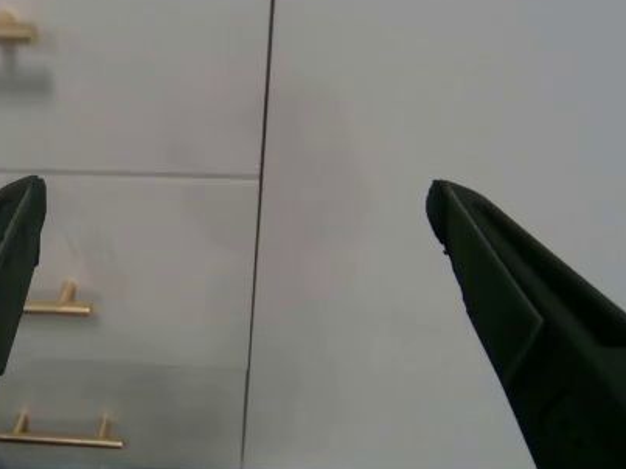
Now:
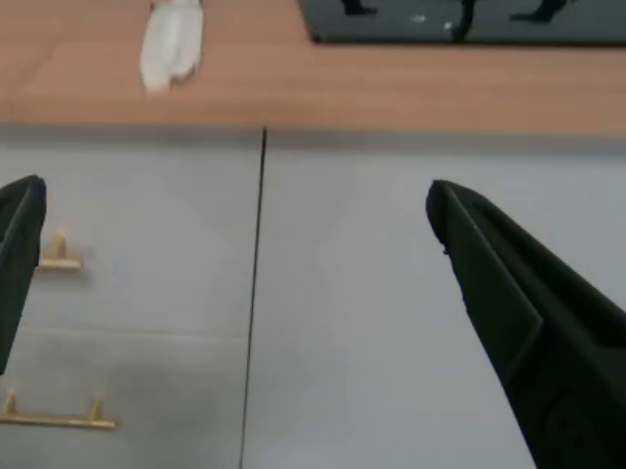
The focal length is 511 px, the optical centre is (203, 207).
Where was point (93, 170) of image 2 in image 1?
out of view
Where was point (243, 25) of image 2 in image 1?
out of view
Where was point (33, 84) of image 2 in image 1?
out of view
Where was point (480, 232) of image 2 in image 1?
on the gripper
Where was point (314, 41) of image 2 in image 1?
out of view
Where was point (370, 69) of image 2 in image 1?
out of view
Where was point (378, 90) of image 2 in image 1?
out of view
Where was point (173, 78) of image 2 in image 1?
out of view
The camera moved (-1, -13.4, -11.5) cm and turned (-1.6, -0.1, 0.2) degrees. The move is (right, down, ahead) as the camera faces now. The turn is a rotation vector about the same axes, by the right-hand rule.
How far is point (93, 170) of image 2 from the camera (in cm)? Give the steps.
In image 1: out of view, so can't triangulate
Depth ≈ 35.6 cm
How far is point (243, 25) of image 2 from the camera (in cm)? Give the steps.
In image 1: out of view, so can't triangulate
Depth ≈ 37.9 cm
